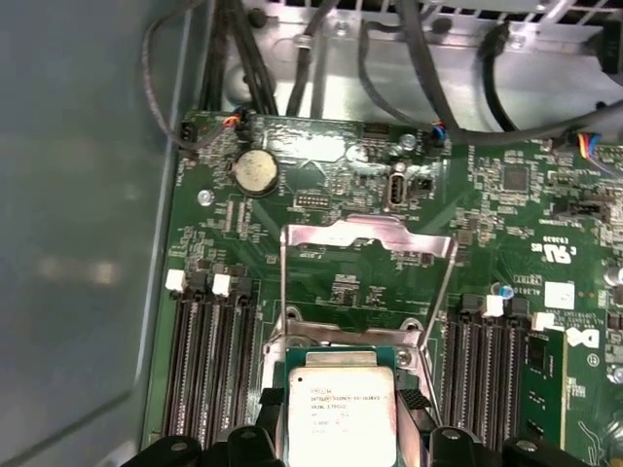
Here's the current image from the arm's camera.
Operator: the depth at the green board at x=321, y=200? Reply in plain English.
Robot: About 18.3 centimetres from the camera.
Operator: what's the real distance the green board at x=321, y=200 to the round battery at x=254, y=170
Reply in plain English.
Robot: ~3.4 centimetres
Operator: camera to the round battery at x=254, y=170 distance pls
Reply in plain English.
Robot: Estimated at 18.0 centimetres.
